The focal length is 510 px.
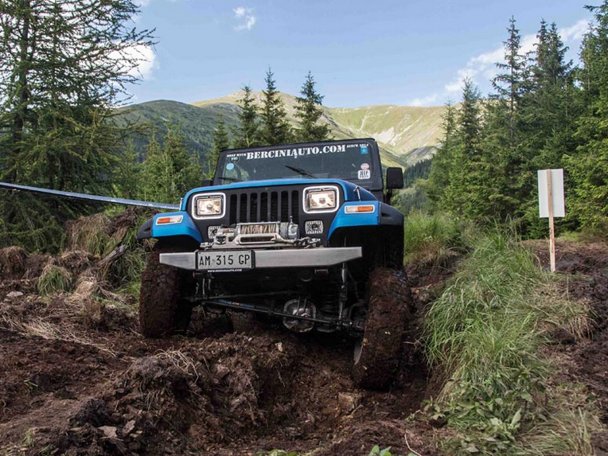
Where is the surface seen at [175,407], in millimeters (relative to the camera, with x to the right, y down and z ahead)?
(-710, 992, 2868)

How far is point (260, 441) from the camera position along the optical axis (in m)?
2.96

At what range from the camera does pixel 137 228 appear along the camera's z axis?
734cm

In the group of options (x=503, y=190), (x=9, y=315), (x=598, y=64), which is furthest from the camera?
(x=503, y=190)

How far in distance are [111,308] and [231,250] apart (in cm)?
205

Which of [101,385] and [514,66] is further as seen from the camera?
[514,66]

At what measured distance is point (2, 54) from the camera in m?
8.56

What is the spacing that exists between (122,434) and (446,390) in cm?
194

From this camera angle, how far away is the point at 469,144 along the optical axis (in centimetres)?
2773

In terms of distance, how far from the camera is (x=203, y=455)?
2.60m

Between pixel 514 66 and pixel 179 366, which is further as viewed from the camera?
pixel 514 66

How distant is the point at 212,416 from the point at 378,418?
41.3 inches

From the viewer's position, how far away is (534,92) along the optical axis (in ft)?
84.5

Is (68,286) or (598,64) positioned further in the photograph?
(598,64)

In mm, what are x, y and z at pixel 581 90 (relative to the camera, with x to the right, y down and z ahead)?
(10892, -5407, 19697)

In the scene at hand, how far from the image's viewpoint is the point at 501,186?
20297 millimetres

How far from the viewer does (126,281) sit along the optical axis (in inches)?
260

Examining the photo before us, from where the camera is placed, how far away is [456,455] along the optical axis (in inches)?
100

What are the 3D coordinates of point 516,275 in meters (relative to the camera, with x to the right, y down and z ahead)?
(1.92, 0.43, 4.57)

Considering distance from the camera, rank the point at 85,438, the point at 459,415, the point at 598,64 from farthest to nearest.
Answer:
the point at 598,64, the point at 459,415, the point at 85,438

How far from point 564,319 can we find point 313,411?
196 cm

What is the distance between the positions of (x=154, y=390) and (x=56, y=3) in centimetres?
805

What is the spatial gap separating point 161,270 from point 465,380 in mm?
2489
